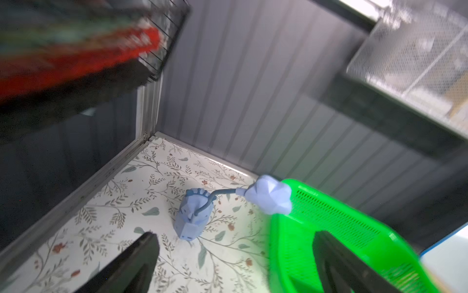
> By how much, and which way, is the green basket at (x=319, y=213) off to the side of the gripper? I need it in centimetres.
22.3 centimeters to the right.
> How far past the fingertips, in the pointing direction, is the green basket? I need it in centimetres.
Looks like 24.3 centimeters.
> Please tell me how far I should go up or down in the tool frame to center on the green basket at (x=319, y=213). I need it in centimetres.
Move the gripper 25.0 centimeters down.
